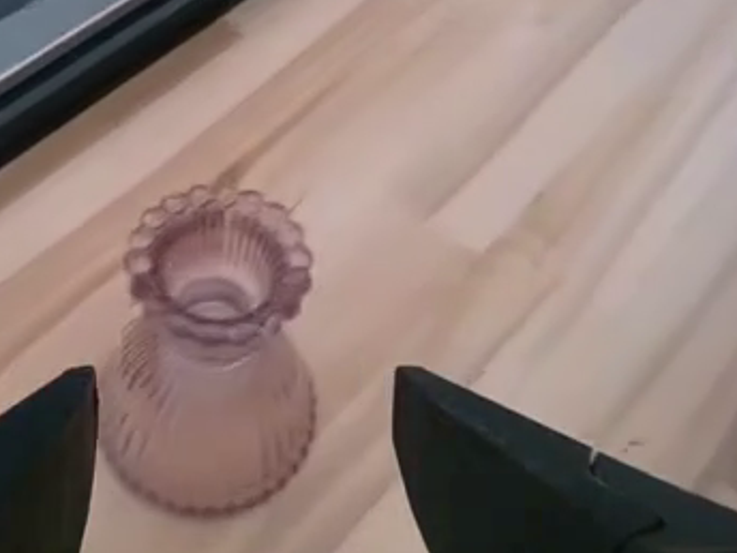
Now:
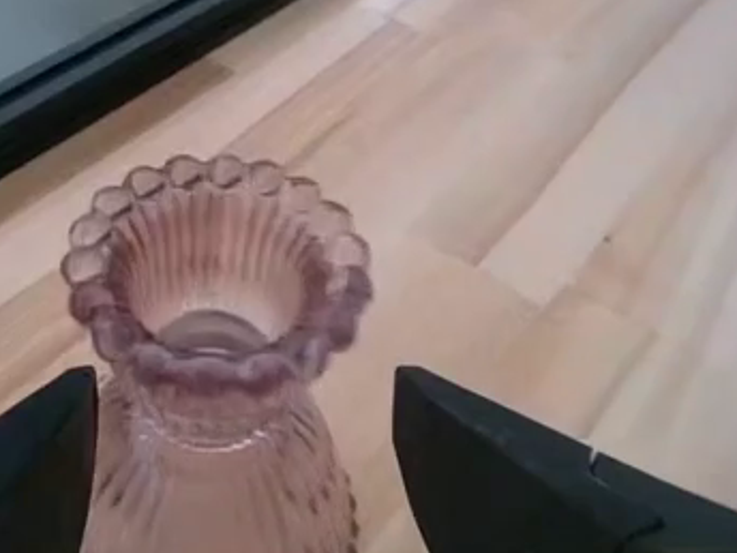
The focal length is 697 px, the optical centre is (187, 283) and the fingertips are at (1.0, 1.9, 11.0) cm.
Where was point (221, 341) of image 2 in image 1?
[223, 297]
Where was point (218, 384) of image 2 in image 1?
[216, 341]
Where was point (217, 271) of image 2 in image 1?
[220, 256]
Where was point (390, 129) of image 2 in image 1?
[376, 92]
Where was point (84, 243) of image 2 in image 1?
[139, 246]
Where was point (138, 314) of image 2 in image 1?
[168, 287]
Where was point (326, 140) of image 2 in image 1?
[319, 103]
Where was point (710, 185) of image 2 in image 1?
[639, 148]
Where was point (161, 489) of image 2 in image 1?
[179, 390]
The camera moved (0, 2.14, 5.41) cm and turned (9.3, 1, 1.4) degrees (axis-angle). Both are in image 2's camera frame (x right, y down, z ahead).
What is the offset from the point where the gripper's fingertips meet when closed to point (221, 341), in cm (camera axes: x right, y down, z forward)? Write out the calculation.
Same point in image 1: (223, 297)
Lens distortion: small
With the camera's turn undone = (223, 297) rotated by (-9.3, -1, -1.4) degrees = (213, 411)
Parallax in y = 411 - 341 = 70 px
Pixels from centre = 411 - 283 = 128 px
Depth = (focal length * move down - pixels from centre * move ahead) / parallax = (697 * 2.14 - 128 * 5.41) / 70 = (1491.58 - 692.48) / 70 = 799.1 / 70 = 11.4 cm
Right of the camera = (x - centre x) * depth / focal length = (221 - 187) * 11.4 / 697 = 0.6 cm
Down from the camera = (y - centre y) * depth / focal length = (341 - 283) * 11.4 / 697 = 0.9 cm
Offset = (right, down, depth) - fingertips = (0.6, 0.9, 11.4) - (1.0, 1.9, 11.0) = (-0.4, -1.0, 0.4) cm
If I closed now, would that point be between the fingertips? maybe
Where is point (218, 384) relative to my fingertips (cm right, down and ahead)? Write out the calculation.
Same point in image 1: (216, 341)
Lens distortion: small
With the camera's turn undone = (216, 341) rotated by (-9.3, -1, -1.4) degrees = (207, 457)
Parallax in y = 457 - 384 = 73 px
Pixels from centre = 457 - 283 = 174 px
Depth = (focal length * move down - pixels from centre * move ahead) / parallax = (697 * 2.14 - 174 * 5.41) / 73 = (1491.58 - 941.34) / 73 = 550.24 / 73 = 7.5 cm
Right of the camera = (x - centre x) * depth / focal length = (218 - 187) * 7.5 / 697 = 0.3 cm
Down from the camera = (y - centre y) * depth / focal length = (384 - 283) * 7.5 / 697 = 1.1 cm
Offset = (right, down, depth) - fingertips = (0.3, 1.1, 7.5) - (1.0, 1.9, 11.0) = (-0.7, -0.8, -3.5) cm
If I closed now, would that point be between the fingertips? no
